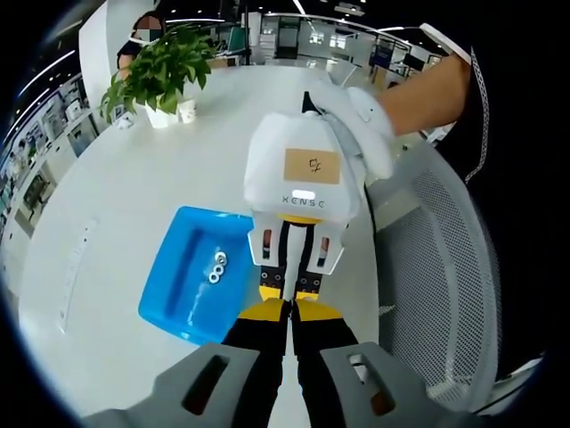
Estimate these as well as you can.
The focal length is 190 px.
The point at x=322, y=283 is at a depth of 9.7 in.
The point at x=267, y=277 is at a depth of 6.5 in.
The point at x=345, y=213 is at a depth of 3.4 in.
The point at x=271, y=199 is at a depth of 3.3 in.
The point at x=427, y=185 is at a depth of 10.0 in.
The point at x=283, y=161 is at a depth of 3.2 in.
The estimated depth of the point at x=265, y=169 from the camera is 3.3 in.
